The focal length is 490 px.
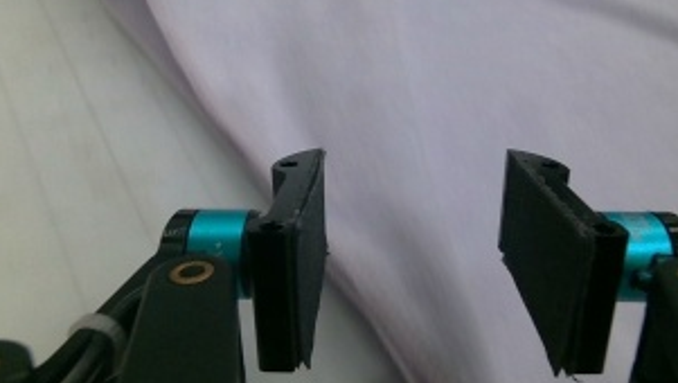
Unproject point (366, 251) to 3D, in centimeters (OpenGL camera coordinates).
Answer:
(0.8, -1.8, -15.0)

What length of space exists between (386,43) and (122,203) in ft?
0.409

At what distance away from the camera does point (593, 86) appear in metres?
0.234

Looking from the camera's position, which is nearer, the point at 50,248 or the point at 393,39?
the point at 50,248

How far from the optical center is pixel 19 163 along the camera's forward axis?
0.143 metres

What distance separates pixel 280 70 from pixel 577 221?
13.7 centimetres

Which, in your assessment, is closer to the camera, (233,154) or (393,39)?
(233,154)

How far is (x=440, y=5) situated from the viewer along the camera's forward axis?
24.4cm

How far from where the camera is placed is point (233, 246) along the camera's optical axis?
78 millimetres

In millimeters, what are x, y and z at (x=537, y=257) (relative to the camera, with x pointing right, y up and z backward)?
(36, -12, -87)

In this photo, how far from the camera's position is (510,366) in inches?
5.45

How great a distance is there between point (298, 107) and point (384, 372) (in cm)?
9.6

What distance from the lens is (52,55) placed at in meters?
0.169

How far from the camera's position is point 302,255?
0.079m

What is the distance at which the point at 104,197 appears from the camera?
0.468ft

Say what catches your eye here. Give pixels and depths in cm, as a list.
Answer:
- cloth (519, 32): 24.8 cm

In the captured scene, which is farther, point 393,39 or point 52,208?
point 393,39

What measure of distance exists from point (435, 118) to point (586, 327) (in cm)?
13.1
